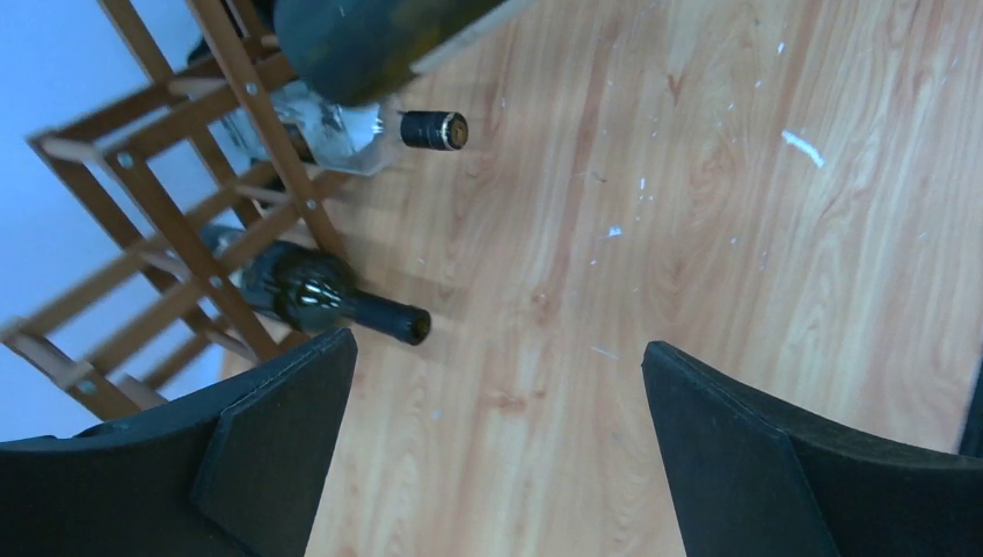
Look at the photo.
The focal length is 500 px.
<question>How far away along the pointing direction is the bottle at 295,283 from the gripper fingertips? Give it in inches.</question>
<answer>Roughly 7.3 in ahead of the tips.</answer>
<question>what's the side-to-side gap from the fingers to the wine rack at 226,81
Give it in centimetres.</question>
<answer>My estimate is 20.8 cm to the left.</answer>
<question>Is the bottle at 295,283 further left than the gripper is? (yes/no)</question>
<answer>yes</answer>
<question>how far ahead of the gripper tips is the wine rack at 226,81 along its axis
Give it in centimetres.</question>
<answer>About 26.6 cm, forward only.</answer>
